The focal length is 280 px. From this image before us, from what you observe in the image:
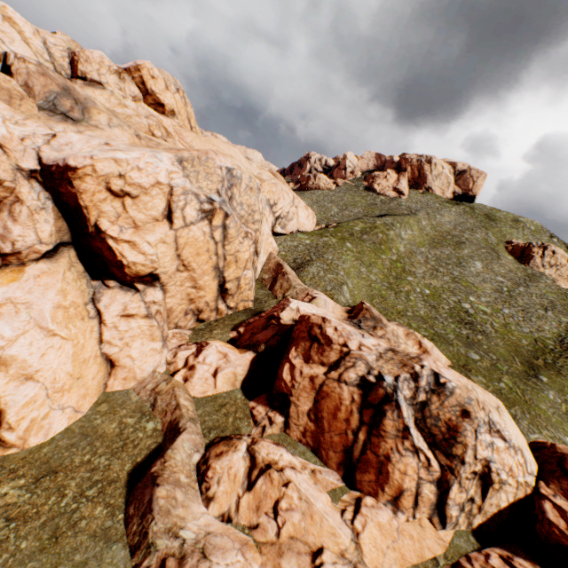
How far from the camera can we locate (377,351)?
20.9 m

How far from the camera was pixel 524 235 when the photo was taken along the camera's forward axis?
7388 cm

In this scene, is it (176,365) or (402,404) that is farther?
(176,365)

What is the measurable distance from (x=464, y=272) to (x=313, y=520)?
52.1 meters

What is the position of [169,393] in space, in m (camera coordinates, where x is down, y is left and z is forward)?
(7.46, 7.82, 19.33)

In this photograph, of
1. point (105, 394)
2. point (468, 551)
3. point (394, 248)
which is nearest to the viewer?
point (468, 551)

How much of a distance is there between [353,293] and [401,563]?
2794 cm

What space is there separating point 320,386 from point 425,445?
6818mm

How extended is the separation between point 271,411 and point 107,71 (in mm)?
43293

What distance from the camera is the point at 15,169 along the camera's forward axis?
17875 millimetres

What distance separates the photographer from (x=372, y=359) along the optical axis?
65.6 feet

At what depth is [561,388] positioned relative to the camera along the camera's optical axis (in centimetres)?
2930

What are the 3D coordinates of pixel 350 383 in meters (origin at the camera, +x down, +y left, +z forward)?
(6.59, -4.36, 18.73)

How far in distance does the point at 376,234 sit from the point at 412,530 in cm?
4629

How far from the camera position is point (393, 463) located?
16125mm

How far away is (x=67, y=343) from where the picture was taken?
688 inches

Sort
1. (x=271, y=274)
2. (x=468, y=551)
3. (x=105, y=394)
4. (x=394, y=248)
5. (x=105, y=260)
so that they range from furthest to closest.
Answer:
1. (x=394, y=248)
2. (x=271, y=274)
3. (x=105, y=260)
4. (x=105, y=394)
5. (x=468, y=551)

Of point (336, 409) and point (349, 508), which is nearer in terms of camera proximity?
point (349, 508)

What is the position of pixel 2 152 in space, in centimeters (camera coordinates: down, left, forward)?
(-811, 1733, 1747)

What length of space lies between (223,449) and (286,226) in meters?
39.2

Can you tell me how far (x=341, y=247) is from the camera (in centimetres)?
4656

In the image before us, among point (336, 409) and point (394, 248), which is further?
point (394, 248)

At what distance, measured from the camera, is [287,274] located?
35.9 m
